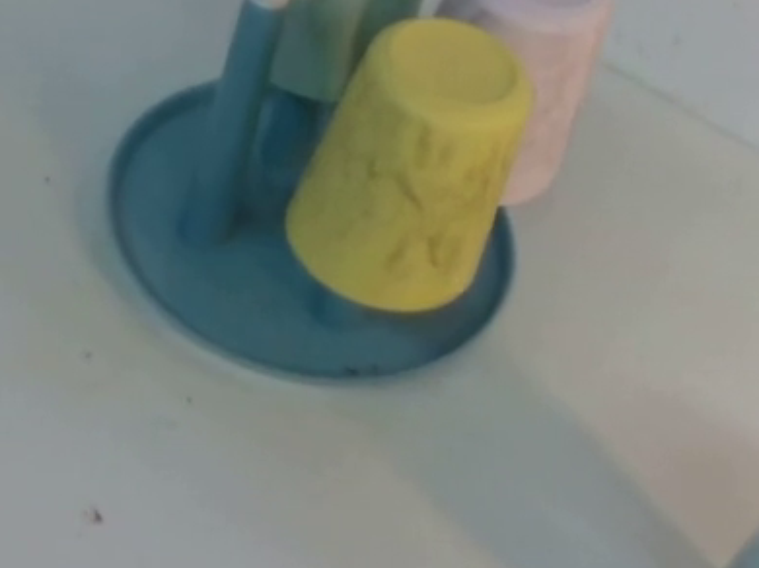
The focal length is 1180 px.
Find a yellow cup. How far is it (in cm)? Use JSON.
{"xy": [390, 214], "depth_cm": 40.4}
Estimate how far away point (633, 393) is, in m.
0.510
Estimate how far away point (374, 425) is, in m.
0.475
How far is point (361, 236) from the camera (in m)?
0.415
